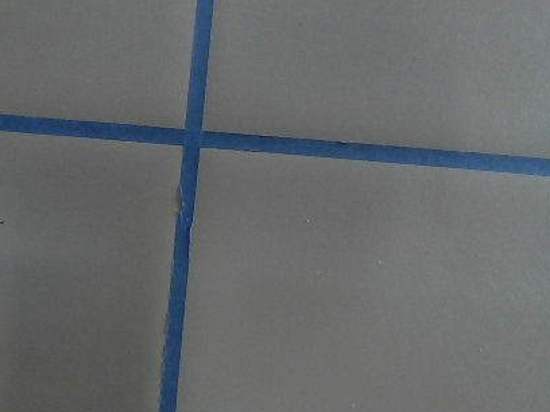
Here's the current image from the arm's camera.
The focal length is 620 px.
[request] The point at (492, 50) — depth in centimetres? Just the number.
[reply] 38.6
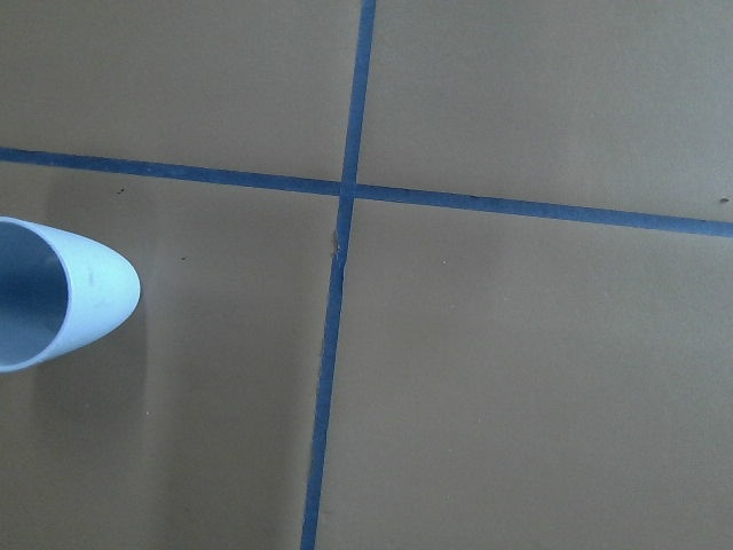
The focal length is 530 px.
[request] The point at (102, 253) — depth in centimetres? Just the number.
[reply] 32.4
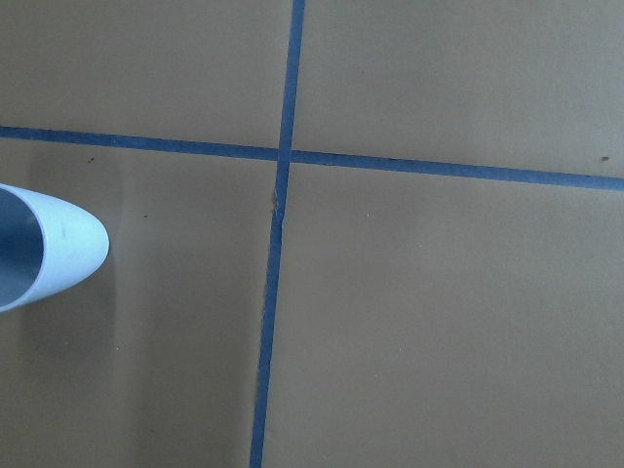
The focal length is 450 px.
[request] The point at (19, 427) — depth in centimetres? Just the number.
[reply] 37.5
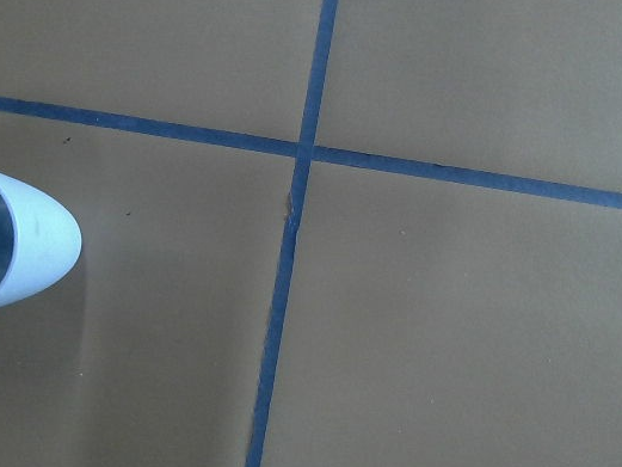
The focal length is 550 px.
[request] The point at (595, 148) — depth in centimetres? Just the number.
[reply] 37.2
